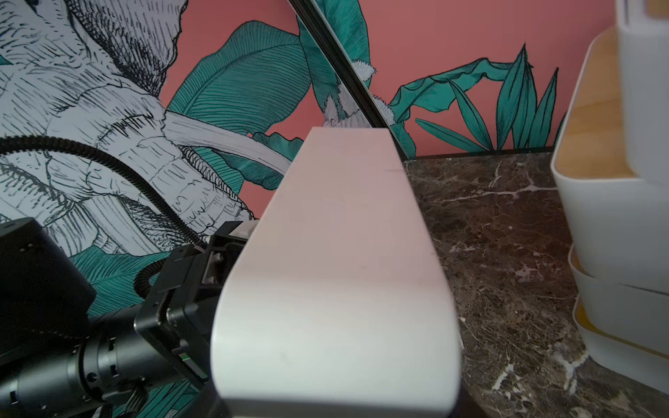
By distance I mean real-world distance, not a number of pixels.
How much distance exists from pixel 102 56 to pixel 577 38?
2.491ft

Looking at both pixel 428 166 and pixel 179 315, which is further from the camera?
pixel 428 166

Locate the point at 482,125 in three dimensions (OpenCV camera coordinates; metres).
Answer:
(0.340, -0.188, 0.526)

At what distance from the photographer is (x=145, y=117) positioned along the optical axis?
1.482 ft

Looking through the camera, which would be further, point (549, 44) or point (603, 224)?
point (549, 44)

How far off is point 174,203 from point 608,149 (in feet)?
1.966

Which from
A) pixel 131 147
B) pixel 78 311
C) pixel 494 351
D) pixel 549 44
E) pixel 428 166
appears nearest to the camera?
pixel 78 311

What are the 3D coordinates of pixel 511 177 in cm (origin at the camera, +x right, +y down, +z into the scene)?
(35.5, -7.0, 46.1)

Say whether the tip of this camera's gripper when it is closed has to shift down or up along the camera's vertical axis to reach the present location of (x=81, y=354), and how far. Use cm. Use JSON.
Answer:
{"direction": "down", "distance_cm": 2.9}

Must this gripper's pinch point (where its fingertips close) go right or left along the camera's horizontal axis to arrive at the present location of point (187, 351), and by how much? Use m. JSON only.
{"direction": "left", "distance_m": 0.078}

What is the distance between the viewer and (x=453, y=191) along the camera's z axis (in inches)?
21.22

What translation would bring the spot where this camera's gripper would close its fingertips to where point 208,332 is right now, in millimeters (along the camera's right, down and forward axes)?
(-66, 8, 30)

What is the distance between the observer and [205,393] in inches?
2.53

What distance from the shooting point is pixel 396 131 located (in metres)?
0.714

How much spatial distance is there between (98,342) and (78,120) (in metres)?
0.454

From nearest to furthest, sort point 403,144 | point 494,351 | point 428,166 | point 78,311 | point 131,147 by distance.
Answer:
point 78,311 < point 494,351 < point 131,147 < point 428,166 < point 403,144

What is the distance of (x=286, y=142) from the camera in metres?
0.598

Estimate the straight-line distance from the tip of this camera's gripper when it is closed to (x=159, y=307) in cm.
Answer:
10.2

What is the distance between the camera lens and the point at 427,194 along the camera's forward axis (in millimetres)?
587

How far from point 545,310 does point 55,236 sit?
78.7cm

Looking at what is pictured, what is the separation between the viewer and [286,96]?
0.583 meters

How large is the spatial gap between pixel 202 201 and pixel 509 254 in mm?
600

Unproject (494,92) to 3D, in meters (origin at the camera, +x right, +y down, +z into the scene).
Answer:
(0.321, -0.225, 0.458)

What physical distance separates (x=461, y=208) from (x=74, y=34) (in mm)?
761

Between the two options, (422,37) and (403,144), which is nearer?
(422,37)

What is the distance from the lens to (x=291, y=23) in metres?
0.565

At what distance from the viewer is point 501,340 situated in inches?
12.77
